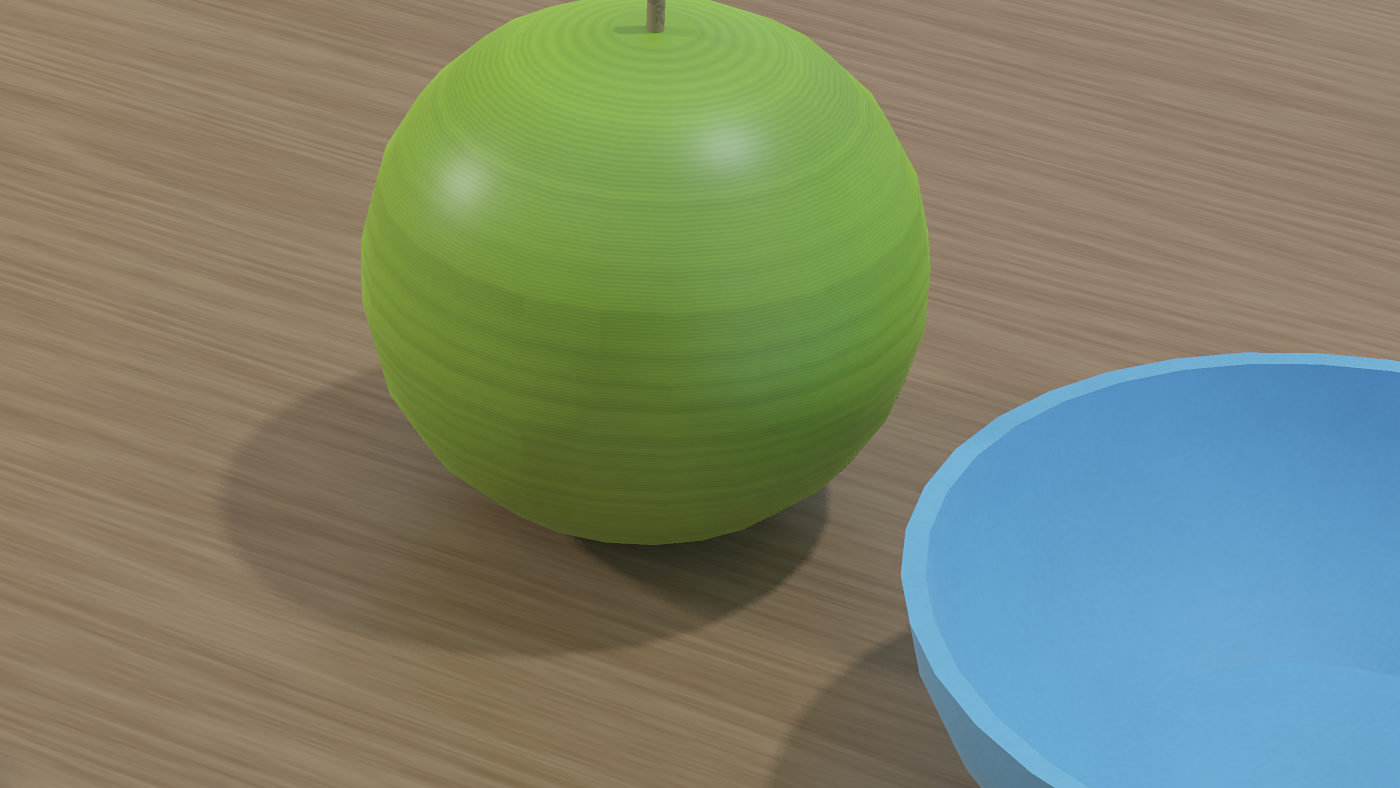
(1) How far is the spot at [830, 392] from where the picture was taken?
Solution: About 434 millimeters.
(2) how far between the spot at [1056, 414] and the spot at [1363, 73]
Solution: About 202 millimeters.
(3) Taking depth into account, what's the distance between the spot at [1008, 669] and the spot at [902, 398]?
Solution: About 91 millimeters.
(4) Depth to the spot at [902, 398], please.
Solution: About 502 millimeters.
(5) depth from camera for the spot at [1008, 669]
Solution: About 419 millimeters.
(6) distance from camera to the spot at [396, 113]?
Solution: About 578 millimeters.
